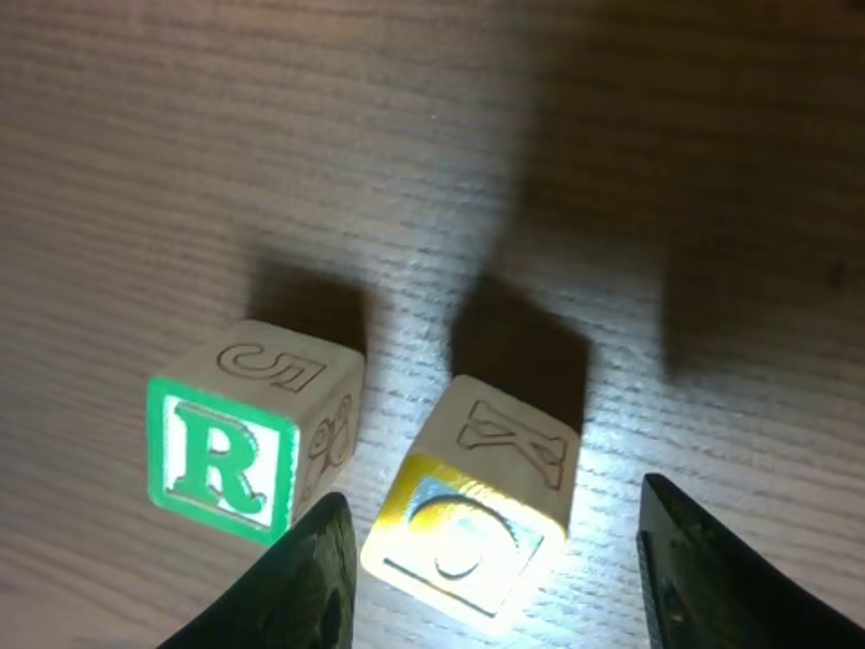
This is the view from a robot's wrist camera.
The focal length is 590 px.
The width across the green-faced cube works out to 4.2 cm.
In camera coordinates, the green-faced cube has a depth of 10.0 cm.
